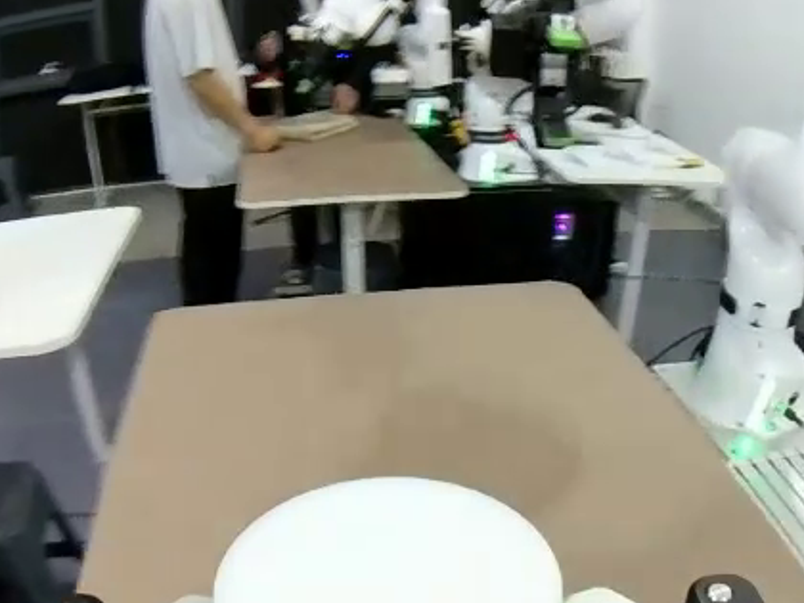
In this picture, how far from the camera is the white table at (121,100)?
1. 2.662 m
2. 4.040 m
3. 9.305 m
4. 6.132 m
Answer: 2
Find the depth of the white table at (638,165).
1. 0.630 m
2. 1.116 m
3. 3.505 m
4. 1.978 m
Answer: 4
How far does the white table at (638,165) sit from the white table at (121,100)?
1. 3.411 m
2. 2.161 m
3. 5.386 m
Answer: 1
